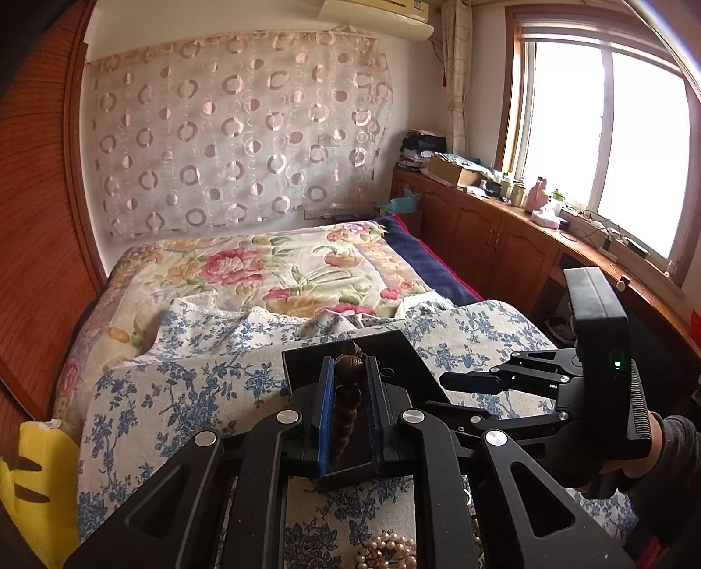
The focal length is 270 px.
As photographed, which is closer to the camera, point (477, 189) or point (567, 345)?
point (567, 345)

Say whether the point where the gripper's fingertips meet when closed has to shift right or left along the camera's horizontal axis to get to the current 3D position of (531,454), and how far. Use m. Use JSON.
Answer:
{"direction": "right", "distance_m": 0.105}

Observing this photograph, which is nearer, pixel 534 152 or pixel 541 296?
pixel 541 296

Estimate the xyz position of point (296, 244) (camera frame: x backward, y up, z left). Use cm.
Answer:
(-121.2, 24.5, 24.5)

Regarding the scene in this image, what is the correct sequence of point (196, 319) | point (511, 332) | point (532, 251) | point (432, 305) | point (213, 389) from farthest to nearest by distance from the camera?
point (532, 251)
point (432, 305)
point (196, 319)
point (511, 332)
point (213, 389)

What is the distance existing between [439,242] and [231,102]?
69.42 inches

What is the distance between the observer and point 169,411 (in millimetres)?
229

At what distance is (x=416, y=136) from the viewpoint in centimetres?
181.9

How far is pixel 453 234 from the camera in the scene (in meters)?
1.653

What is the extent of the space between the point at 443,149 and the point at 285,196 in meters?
1.322

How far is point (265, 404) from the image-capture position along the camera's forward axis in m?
0.260

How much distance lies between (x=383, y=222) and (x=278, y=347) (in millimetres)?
1268

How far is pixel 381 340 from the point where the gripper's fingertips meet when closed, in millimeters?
157

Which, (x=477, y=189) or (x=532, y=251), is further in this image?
(x=477, y=189)

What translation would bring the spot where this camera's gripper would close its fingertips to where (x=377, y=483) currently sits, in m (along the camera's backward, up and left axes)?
(-0.069, -0.132, -0.025)

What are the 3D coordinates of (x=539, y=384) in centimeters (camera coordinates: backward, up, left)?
(-16.4, -6.7, -14.8)

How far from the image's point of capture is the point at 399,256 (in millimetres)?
1211

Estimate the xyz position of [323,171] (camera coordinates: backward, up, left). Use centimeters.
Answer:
(-188.7, 96.4, 20.5)

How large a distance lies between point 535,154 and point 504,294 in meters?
1.105

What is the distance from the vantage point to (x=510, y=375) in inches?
7.28

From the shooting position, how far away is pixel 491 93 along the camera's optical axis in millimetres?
1367

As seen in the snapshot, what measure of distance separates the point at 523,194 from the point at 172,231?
2.443 metres

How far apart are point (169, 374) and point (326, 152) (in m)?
1.947

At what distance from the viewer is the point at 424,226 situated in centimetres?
190.4

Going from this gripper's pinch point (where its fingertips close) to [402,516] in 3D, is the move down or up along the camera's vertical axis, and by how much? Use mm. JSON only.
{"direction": "down", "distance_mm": 154}

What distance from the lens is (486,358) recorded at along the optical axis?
13.19 inches

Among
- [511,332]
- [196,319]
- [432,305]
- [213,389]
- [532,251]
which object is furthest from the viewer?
[532,251]
